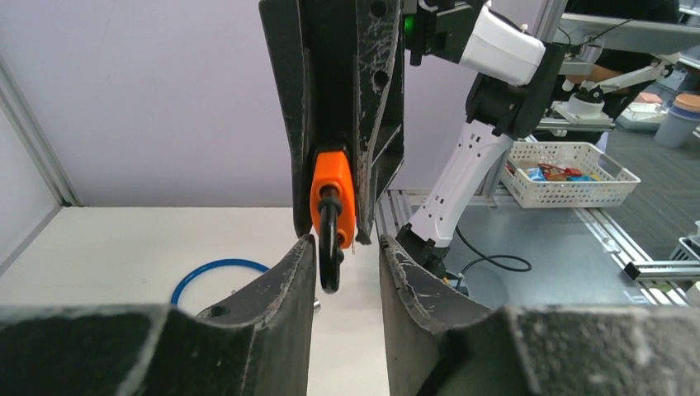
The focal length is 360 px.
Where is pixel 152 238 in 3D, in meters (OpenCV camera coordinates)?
(-0.419, 0.083, 0.740)

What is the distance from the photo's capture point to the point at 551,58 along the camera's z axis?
415 mm

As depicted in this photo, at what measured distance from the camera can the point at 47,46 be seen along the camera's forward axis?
648mm

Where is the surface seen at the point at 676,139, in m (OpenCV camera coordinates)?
(2.713, -0.506, 2.938)

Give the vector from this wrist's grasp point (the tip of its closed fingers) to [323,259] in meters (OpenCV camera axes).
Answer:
(-0.009, 0.005, -0.014)

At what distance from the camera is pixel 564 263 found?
738 millimetres

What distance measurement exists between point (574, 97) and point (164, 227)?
1379 millimetres

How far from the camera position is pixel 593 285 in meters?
0.70

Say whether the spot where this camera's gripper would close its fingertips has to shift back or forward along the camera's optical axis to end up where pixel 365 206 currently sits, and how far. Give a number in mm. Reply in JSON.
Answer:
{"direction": "forward", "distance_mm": 29}

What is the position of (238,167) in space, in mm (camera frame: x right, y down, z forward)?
(-268, -74, 834)

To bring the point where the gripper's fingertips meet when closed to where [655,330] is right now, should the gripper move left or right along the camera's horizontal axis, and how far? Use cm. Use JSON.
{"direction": "right", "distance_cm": 3.0}

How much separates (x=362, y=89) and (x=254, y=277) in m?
0.57

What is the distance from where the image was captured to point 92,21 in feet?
2.06

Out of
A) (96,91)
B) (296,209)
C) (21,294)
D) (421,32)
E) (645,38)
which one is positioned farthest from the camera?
(645,38)

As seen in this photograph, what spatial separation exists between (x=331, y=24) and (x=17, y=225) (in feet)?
2.86

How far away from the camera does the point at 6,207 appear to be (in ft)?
2.28

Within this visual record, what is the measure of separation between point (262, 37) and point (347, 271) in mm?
476

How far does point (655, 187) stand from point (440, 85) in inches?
101.57

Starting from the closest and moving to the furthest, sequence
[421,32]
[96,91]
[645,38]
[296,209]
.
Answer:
1. [296,209]
2. [421,32]
3. [96,91]
4. [645,38]

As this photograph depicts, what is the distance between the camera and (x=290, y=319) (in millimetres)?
74

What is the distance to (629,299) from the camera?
2.202 feet

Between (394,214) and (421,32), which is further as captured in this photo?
(394,214)

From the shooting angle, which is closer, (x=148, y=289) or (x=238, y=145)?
(x=148, y=289)

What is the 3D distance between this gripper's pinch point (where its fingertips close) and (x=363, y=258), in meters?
0.59

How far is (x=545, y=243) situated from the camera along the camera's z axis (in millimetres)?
783

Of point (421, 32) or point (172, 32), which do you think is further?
point (172, 32)

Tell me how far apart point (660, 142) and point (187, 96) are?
3790 mm
